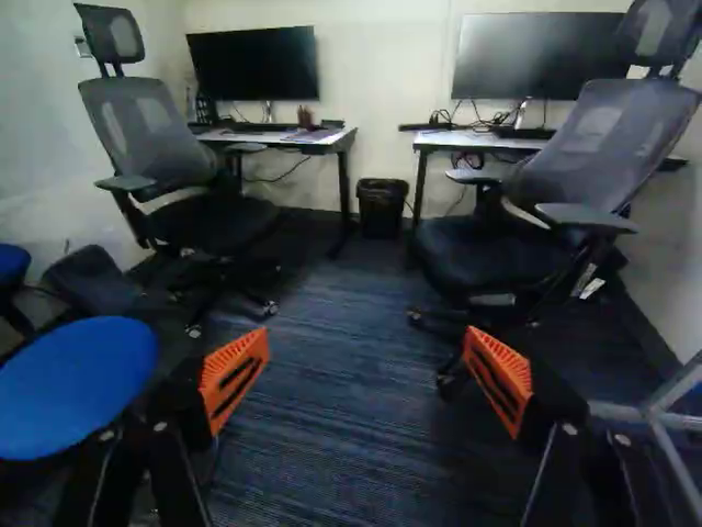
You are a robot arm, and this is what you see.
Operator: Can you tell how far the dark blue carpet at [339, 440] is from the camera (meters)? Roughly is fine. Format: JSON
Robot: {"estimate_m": 0.91}
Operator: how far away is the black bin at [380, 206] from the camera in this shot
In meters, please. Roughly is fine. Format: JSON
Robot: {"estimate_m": 1.85}
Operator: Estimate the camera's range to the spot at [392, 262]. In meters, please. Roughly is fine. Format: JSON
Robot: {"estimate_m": 1.77}
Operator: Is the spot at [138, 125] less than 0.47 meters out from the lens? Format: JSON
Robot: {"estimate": false}
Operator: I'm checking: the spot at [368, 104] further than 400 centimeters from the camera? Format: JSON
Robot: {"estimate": false}
